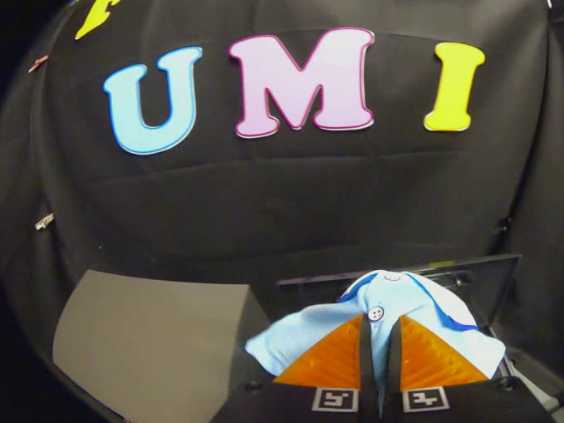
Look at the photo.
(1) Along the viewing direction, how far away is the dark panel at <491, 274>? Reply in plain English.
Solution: 320 mm from the camera.
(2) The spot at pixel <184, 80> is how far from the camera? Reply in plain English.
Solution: Estimated at 618 mm.
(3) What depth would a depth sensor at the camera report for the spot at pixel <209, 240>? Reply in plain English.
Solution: The spot at pixel <209, 240> sits about 875 mm away.
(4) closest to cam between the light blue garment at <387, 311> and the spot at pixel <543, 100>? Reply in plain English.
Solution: Looks like the light blue garment at <387, 311>.
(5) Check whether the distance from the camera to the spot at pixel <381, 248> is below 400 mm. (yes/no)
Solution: No.
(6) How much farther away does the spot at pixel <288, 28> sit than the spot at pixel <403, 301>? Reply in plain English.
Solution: Approximately 399 mm.
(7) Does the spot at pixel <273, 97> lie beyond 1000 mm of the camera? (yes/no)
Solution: No.
